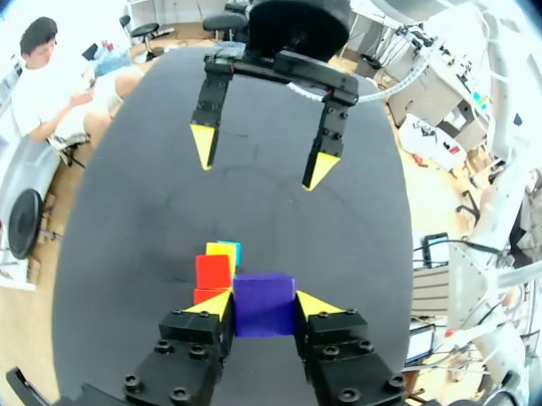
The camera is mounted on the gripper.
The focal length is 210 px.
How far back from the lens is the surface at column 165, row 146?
I'd estimate 34.9 cm.
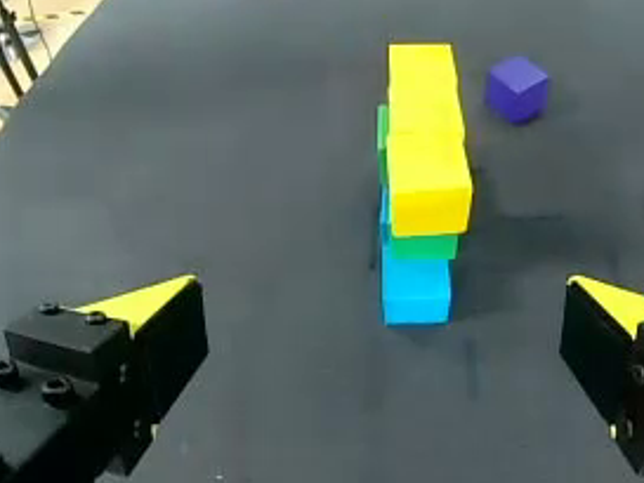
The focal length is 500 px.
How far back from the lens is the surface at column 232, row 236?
I'd estimate 28.5 cm.
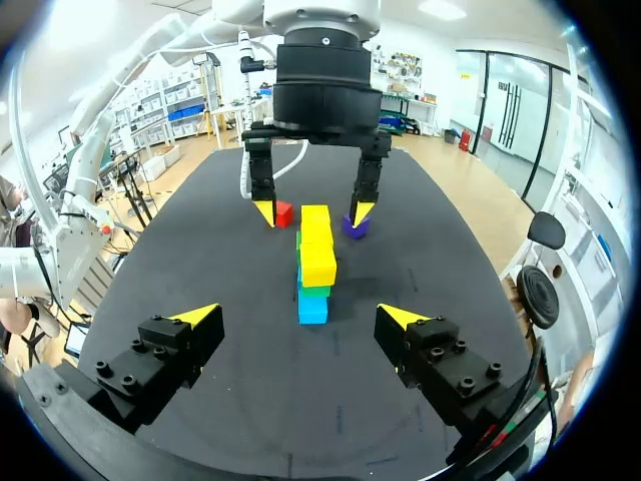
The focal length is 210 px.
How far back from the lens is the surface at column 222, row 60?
I'd estimate 284.9 cm.
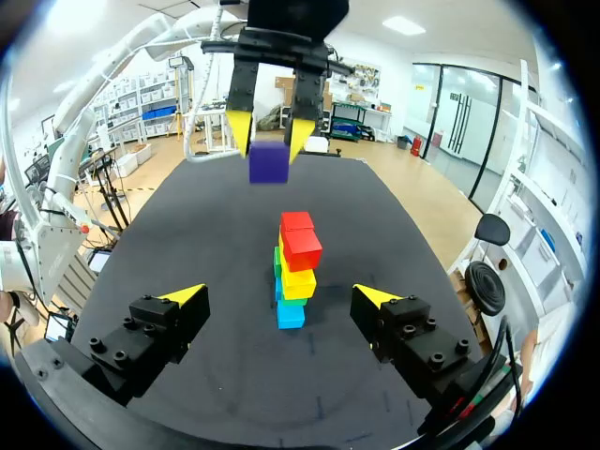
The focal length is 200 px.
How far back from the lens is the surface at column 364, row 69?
I'd estimate 323.4 cm.
